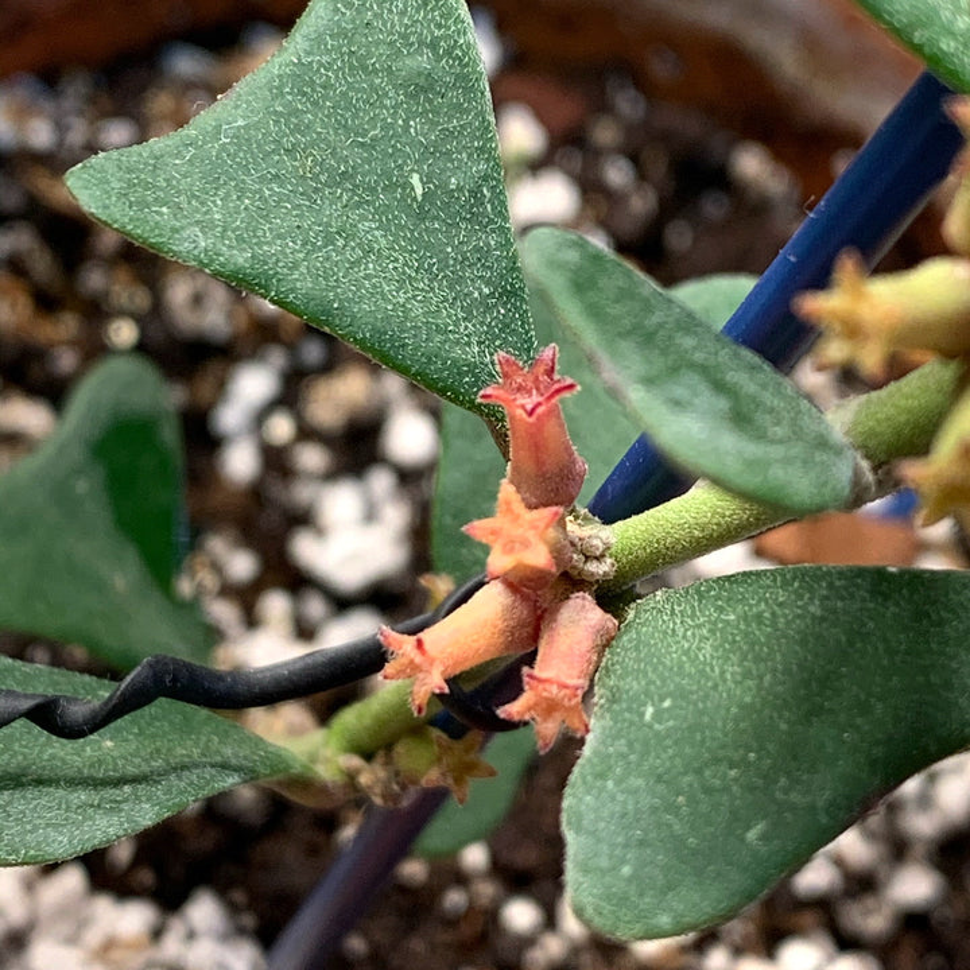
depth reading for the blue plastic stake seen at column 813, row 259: 119mm
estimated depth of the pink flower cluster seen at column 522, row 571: 107mm
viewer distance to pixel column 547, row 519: 105mm
